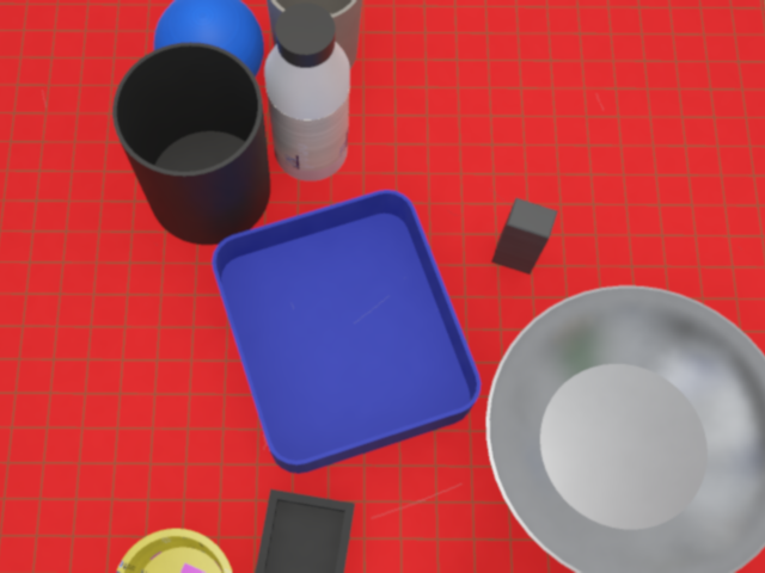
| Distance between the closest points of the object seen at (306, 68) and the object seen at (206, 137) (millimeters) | 6 |
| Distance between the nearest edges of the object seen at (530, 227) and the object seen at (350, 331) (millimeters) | 38 |
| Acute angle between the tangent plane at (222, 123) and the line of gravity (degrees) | 1 |
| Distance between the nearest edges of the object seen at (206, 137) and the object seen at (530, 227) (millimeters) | 138 |
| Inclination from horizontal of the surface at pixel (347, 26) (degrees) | 88 |
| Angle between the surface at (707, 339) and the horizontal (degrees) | 49 |
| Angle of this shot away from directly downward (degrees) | 19 |
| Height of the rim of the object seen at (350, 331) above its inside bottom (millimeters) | 30 |
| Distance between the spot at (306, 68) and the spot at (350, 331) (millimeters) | 158 |
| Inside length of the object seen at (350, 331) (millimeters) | 133 |
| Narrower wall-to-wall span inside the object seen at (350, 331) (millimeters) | 116 |
